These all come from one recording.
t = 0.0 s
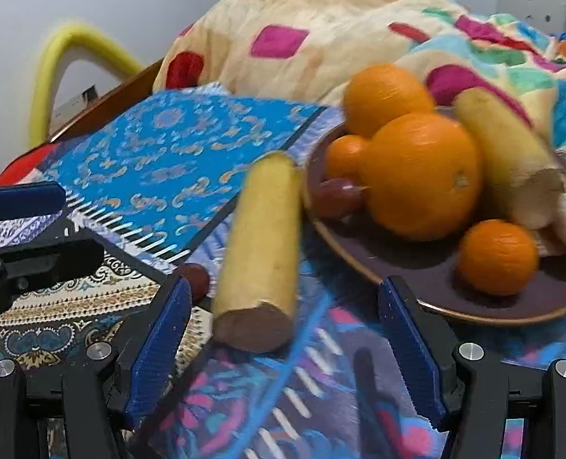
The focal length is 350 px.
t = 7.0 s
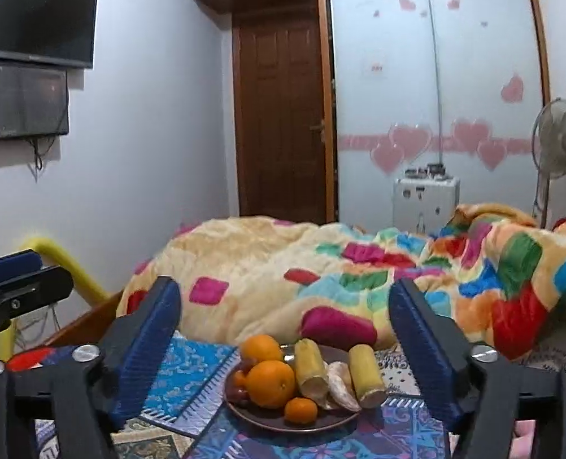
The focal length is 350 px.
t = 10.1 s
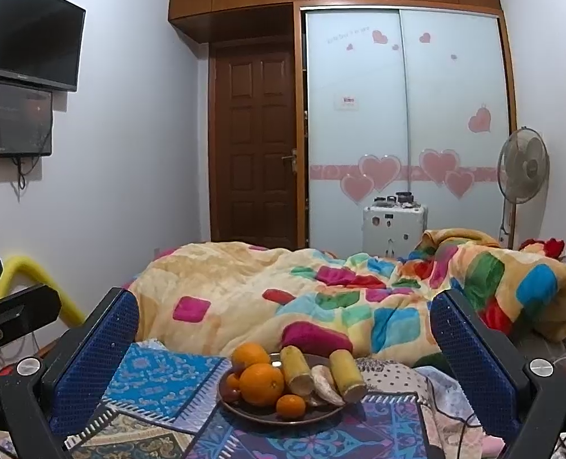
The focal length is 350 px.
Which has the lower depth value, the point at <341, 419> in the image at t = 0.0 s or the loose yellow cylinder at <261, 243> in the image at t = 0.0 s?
the point at <341, 419> in the image at t = 0.0 s
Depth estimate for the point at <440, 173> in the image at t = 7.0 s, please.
about 73in
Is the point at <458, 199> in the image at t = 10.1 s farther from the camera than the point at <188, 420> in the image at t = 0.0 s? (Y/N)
Y
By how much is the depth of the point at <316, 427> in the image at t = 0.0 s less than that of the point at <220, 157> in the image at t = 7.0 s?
112in
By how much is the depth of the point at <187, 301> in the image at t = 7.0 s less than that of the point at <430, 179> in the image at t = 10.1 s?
53in
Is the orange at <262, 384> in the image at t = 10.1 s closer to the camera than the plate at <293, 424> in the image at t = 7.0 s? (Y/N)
N
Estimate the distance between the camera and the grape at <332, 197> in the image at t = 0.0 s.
about 6in
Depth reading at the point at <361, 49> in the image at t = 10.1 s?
about 83in
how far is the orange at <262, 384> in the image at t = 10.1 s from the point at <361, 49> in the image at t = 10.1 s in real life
about 89in
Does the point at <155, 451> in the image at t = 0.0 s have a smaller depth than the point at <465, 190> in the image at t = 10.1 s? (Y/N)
Y
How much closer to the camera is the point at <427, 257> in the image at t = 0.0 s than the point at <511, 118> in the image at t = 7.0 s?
65in
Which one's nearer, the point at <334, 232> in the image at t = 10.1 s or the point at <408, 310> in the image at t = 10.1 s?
the point at <408, 310> in the image at t = 10.1 s
